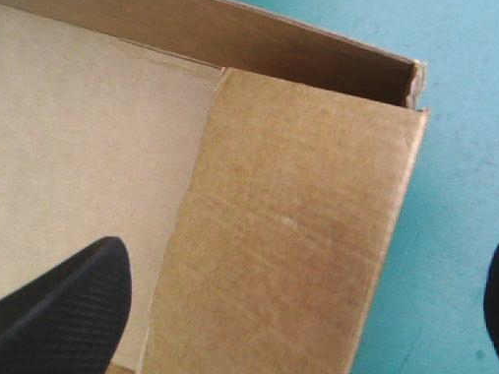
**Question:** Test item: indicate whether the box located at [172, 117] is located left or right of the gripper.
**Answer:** left

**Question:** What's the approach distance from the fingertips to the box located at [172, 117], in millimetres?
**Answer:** 156

